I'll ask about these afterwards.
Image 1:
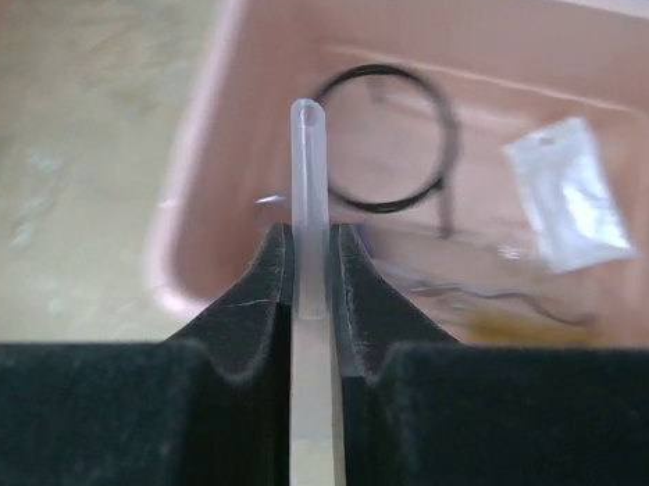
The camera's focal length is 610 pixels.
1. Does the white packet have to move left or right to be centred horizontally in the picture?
left
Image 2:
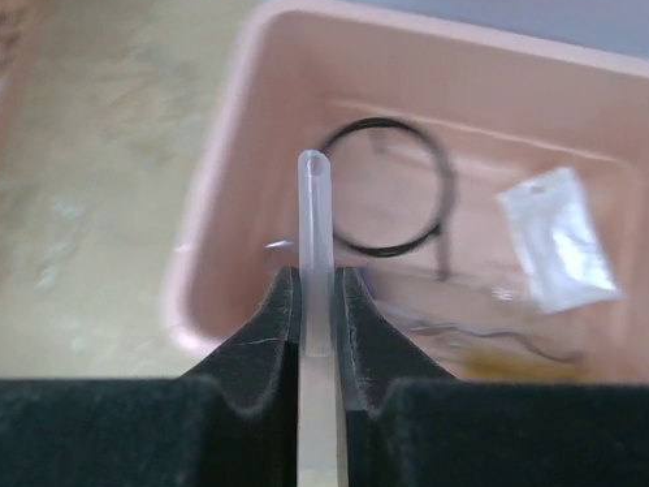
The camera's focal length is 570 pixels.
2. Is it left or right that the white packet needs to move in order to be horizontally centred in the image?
left
